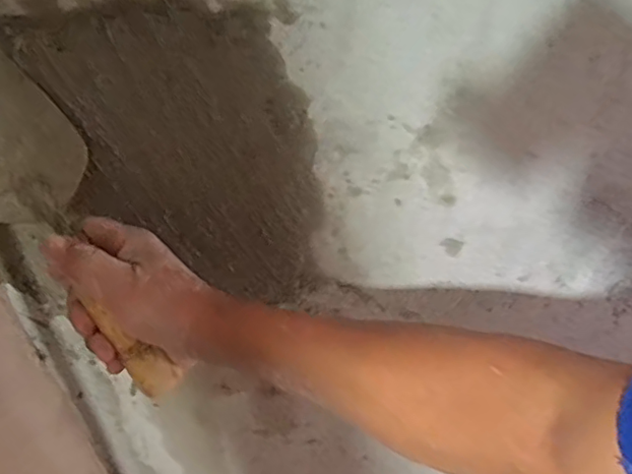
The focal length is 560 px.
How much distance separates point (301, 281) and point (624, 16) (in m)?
0.320

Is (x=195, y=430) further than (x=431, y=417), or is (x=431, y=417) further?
(x=195, y=430)

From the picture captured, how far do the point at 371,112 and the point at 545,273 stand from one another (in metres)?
0.235

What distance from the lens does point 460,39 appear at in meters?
0.383

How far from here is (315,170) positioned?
0.451 m

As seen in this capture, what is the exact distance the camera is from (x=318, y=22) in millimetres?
375

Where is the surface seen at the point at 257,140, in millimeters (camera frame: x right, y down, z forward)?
(-45, -73, 430)

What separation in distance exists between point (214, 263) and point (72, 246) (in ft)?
0.550

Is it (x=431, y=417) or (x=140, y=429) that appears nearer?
(x=431, y=417)

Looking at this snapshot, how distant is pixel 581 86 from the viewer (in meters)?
0.408

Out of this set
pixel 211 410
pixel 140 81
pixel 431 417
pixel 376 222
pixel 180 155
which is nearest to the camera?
pixel 431 417

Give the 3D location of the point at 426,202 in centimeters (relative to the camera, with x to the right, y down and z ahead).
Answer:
(9.0, -2.8, 47.4)

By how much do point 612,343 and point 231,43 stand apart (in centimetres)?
46.9

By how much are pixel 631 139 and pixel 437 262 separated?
0.578 feet

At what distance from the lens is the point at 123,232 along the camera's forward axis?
1.290 ft

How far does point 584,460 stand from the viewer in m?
0.305

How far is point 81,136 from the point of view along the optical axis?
0.420 meters

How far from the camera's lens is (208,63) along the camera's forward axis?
15.31 inches

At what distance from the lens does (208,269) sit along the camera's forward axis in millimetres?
519

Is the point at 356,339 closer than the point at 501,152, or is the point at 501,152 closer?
the point at 356,339

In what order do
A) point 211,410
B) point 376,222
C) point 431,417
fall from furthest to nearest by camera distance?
point 211,410 → point 376,222 → point 431,417

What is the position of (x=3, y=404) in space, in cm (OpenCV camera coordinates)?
(-31.0, 16.6, 54.0)

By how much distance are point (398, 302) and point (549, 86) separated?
0.237m
